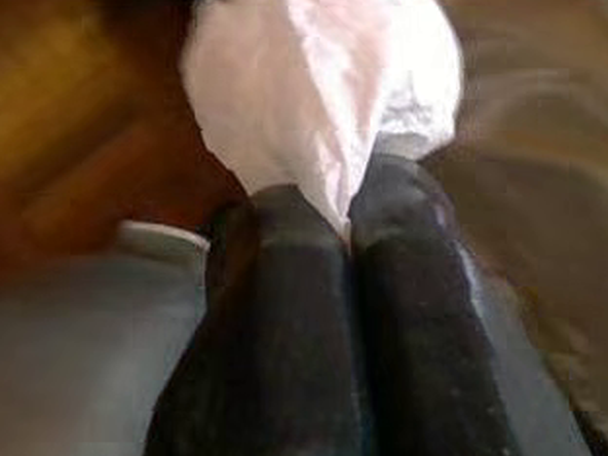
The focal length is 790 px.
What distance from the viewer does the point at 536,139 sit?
0.911ft

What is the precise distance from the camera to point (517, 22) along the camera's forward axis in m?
0.243

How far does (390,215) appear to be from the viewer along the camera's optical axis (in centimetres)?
7.4

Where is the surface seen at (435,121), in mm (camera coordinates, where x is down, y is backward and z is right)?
(-13, -99, 17)

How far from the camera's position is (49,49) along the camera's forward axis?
67.2cm

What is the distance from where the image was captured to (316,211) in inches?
3.05

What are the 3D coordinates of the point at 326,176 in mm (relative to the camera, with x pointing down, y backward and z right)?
(-5, -81, 2)

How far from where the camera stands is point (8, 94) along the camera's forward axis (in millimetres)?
663

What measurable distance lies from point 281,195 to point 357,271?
1.4cm

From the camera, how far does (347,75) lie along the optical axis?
0.291 ft

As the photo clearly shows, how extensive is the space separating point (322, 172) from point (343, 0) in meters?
0.027

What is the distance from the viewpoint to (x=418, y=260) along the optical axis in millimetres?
67

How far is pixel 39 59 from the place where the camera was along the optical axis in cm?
67.0

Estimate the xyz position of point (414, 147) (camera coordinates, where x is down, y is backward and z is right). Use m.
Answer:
(-0.010, -0.096, 0.014)
